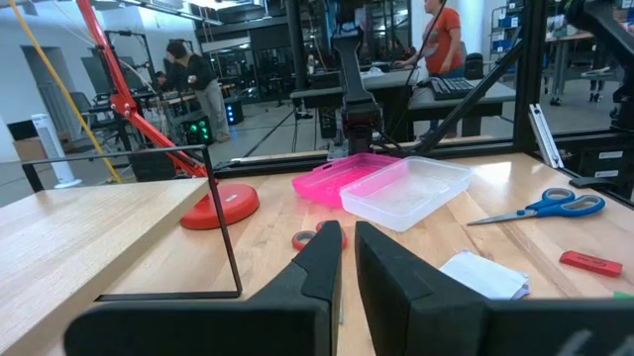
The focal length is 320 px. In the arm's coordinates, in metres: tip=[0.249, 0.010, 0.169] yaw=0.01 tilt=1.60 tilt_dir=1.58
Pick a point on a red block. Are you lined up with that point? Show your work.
Red block: pixel (606, 267)
Spot straight below the gripper: below the picture
Gap right in the picture ≈ 0.264 m
Gap up in the picture ≈ 0.184 m
Picture right, in the arm's axes = (cos(yaw), sin(yaw)) = (cos(0.01), sin(0.01)) = (1.000, 0.010)
Picture up, in the arm's axes = (-sin(yaw), cos(yaw)) = (-0.010, 1.000)
Move = gap right · picture right + gap up · picture up = 0.264 · (1.000, 0.010) + 0.184 · (-0.010, 1.000) = (0.262, 0.187) m
Target = tip + move = (0.249, 0.010) + (0.262, 0.187) = (0.511, 0.197) m
Length of the move = √(0.262² + 0.187²) = 0.322 m
Lined up (within 0.02 m)? 0.322 ≥ 0.02, so no
